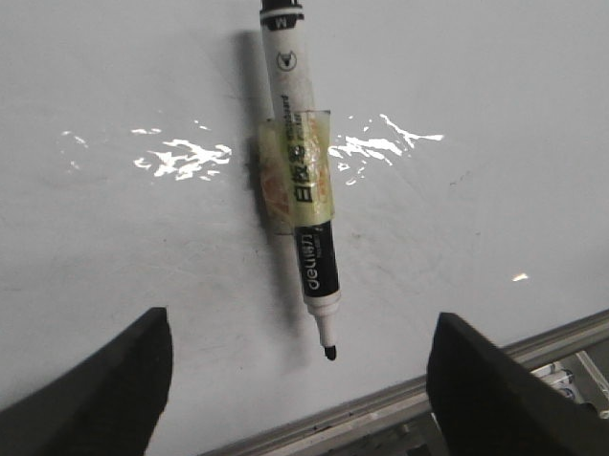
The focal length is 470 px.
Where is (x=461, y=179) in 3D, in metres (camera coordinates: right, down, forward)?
(0.075, -0.024, 0.227)

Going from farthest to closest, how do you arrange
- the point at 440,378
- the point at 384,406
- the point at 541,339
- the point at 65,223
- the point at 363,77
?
the point at 541,339
the point at 384,406
the point at 363,77
the point at 65,223
the point at 440,378

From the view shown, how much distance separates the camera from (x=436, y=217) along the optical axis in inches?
8.86

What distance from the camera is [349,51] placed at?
187 millimetres

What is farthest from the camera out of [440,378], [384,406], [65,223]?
[384,406]

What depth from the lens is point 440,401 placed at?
0.358 feet

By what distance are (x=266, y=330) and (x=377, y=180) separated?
8.0 centimetres

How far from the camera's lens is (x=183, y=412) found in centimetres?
18.7

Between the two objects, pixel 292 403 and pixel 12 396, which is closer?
pixel 12 396

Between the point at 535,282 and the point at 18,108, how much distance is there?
10.12 inches

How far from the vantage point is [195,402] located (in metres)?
0.19

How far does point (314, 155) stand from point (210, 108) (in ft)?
0.14

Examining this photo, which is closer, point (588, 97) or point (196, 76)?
point (196, 76)

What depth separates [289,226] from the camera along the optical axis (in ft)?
0.57

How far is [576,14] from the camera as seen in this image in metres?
0.24

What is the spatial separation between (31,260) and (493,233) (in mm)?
206

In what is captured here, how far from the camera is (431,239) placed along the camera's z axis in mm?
226

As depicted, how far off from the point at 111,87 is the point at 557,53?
8.45 inches

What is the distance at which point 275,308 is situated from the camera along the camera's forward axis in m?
0.20

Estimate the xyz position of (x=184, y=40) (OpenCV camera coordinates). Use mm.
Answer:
(-41, -64, 159)

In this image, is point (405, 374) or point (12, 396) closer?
point (12, 396)

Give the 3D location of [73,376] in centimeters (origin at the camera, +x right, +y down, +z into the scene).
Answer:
(-3.9, 2.5, 8.1)

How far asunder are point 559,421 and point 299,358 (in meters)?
0.14
